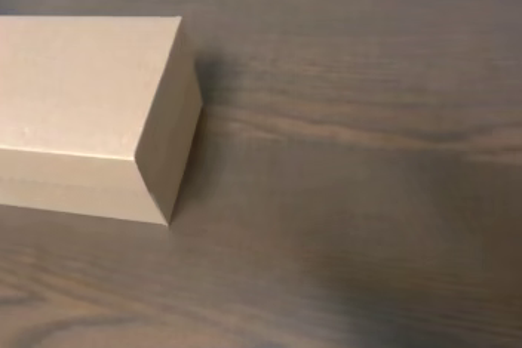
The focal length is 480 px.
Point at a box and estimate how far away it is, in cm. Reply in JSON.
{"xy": [51, 122], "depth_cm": 33.3}
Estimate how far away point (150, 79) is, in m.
0.337
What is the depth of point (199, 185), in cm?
41.1
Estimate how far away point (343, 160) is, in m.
0.398
